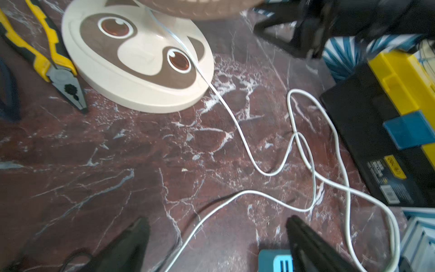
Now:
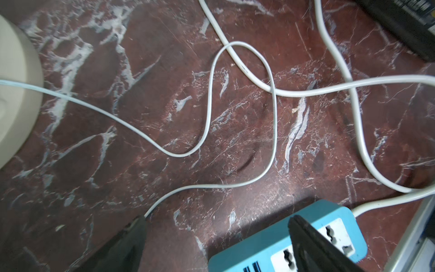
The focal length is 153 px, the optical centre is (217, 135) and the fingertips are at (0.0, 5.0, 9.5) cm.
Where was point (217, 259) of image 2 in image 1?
[264, 253]
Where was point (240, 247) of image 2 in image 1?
[278, 251]
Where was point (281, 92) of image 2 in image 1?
[315, 172]
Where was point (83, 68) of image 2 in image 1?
[228, 94]
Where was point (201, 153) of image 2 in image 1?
[270, 179]
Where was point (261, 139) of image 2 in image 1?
[300, 192]
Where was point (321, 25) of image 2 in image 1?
[338, 152]
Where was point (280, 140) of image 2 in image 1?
[309, 199]
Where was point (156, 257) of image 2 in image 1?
[231, 228]
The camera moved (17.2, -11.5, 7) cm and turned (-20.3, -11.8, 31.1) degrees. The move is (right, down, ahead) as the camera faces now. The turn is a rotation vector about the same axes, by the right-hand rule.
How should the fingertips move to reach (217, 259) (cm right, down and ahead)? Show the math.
Match in image 1: (264, 253)
Lens distortion: small
With the camera's turn undone = (264, 253) rotated by (20.3, 11.8, -31.1) degrees = (330, 148)
Shift in x = 330 - 217 = 113 px
Pixels from centre = 330 - 217 = 113 px
Depth = (focal length × move right - pixels from centre × move ahead) / shift = (153 × 17.2 - 113 × 7) / 113 = (2631.6 - 791) / 113 = 1840.6 / 113 = 16.3 cm
Right of the camera ≈ 0.0 cm
Down from the camera ≈ 12.5 cm
From the fingertips = (right, down, depth) - fingertips = (0.0, 12.5, 16.3) - (0.0, 5.0, 9.5) = (0.0, 7.5, 6.8) cm
Between the fingers? no
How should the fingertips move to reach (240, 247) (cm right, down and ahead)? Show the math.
Match in image 1: (278, 251)
Lens distortion: small
With the camera's turn undone = (278, 251) rotated by (20.3, 11.8, -31.1) degrees = (344, 141)
Shift in y = 141 - 247 = -106 px
Pixels from centre = 141 - 135 = 6 px
Depth = (focal length × move down - pixels from centre × move ahead) / shift = (153 × (-11.5) - 6 × 7) / (-106) = (-1759.5 - 42) / (-106) = -1801.5 / (-106) = 17.0 cm
Right of the camera ≈ 2.7 cm
Down from the camera ≈ 11.7 cm
From the fingertips = (right, down, depth) - fingertips = (2.7, 11.7, 17.0) - (0.0, 5.0, 9.5) = (2.7, 6.7, 7.5) cm
Between the fingers? no
